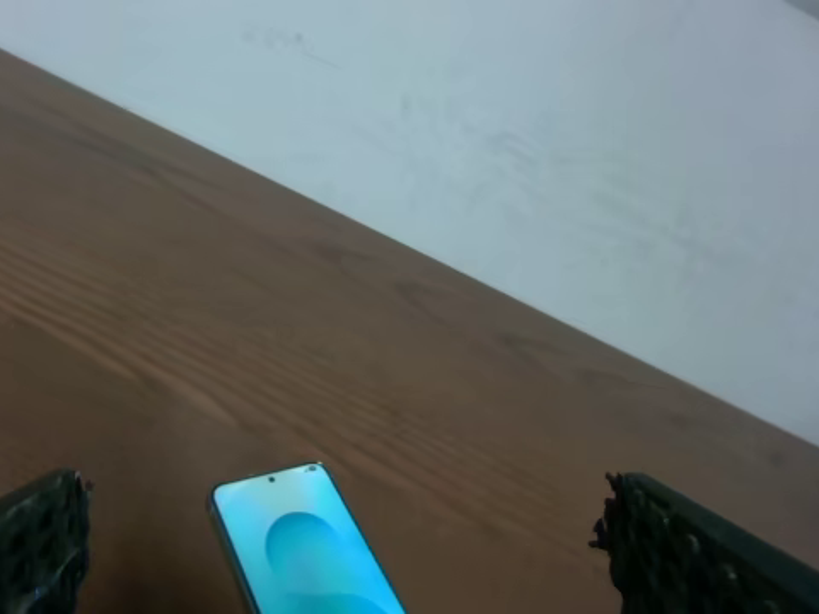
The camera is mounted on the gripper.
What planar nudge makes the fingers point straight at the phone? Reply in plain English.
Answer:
Move the gripper 1.9 cm to the left and 14.8 cm down.
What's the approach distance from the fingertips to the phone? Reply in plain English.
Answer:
The phone is 10.7 cm ahead.
